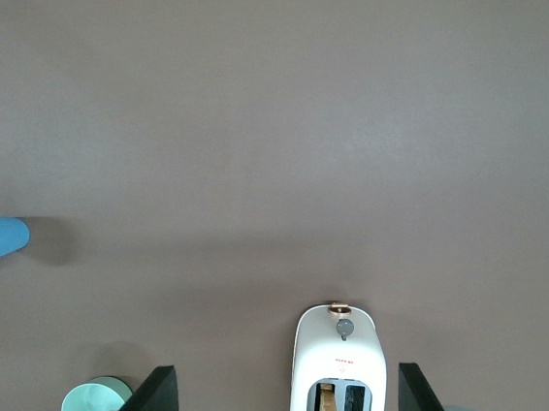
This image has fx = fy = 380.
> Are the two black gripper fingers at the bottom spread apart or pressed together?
Spread apart
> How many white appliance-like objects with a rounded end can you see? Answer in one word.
One
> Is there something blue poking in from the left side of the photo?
Yes, there is.
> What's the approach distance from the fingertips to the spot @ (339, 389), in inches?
13.3
